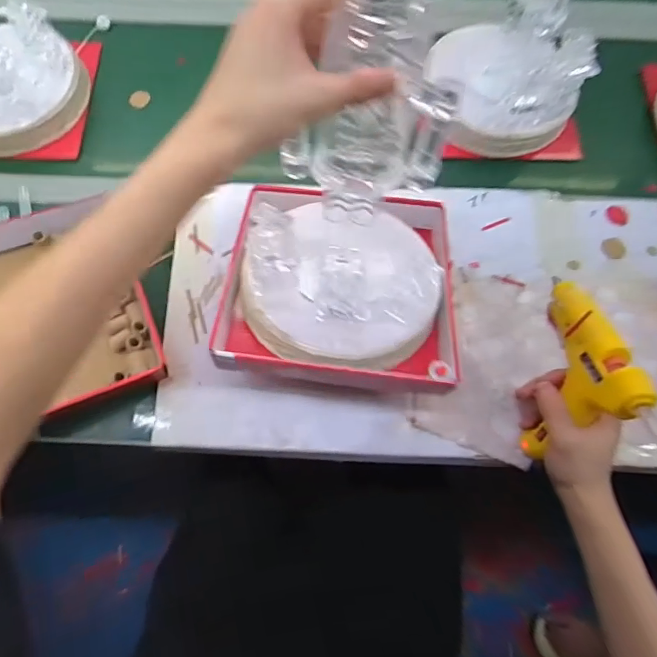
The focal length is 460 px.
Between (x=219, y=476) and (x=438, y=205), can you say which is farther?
(x=219, y=476)

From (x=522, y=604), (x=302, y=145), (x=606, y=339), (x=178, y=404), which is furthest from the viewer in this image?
(x=522, y=604)

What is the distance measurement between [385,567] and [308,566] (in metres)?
0.12

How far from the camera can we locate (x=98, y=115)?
74.2cm

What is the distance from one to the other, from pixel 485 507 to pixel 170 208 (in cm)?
118.8

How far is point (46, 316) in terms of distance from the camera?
0.24 meters

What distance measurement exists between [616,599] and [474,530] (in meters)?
0.88

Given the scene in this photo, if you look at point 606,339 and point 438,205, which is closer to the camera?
point 606,339

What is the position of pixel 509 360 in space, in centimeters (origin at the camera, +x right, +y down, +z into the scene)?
(20.1, 3.6, 54.7)

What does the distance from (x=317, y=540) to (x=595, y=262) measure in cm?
56.2

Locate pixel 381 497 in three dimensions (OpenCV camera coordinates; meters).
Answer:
(0.074, 0.252, 0.705)

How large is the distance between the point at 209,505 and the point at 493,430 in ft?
1.60

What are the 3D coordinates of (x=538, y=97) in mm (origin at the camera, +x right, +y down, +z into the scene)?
(254, -286, 592)

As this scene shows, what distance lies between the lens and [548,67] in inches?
22.86

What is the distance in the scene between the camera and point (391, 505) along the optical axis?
69.8 centimetres

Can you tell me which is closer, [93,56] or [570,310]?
[570,310]

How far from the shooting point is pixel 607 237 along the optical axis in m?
0.62

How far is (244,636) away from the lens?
0.71 m

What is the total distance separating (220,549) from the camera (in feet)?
2.46

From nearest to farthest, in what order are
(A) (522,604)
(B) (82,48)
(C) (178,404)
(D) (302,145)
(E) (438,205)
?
(D) (302,145) < (C) (178,404) < (E) (438,205) < (B) (82,48) < (A) (522,604)

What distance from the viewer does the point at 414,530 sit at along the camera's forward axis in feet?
2.24

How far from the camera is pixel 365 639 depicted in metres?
0.69

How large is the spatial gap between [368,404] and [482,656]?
960mm
